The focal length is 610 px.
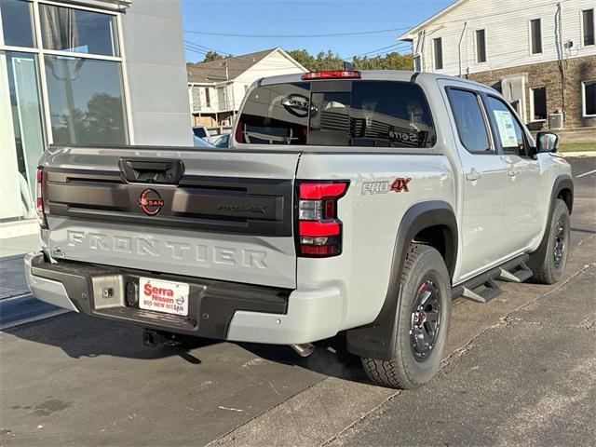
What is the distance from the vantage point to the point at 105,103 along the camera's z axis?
37.7ft

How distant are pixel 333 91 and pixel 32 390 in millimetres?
3057

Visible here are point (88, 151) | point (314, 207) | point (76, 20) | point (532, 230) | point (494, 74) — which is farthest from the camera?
point (494, 74)

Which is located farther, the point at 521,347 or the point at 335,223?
the point at 521,347

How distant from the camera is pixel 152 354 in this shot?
468 centimetres

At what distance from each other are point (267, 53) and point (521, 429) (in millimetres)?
50387

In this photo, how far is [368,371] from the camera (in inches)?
150

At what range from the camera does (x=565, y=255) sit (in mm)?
6676

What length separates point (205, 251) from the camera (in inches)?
129

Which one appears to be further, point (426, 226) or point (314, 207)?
point (426, 226)

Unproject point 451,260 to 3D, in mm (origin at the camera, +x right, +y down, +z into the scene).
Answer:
(1062, 255, 4258)

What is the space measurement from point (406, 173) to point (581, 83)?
101ft

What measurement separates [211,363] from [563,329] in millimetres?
2811

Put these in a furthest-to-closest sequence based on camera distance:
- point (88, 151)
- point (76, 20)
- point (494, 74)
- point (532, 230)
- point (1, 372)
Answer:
point (494, 74)
point (76, 20)
point (532, 230)
point (1, 372)
point (88, 151)

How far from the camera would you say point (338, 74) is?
4.75m

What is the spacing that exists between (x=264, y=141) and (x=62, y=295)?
2.16 m

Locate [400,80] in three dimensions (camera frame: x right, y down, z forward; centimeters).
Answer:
(76, -105, 452)

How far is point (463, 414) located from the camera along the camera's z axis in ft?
11.5

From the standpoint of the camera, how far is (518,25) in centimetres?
3191

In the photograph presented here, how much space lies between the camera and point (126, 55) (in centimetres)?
1165

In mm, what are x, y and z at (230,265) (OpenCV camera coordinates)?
(-351, 221, 3197)

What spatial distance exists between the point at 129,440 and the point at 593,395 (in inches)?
107

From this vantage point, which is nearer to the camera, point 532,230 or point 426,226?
point 426,226
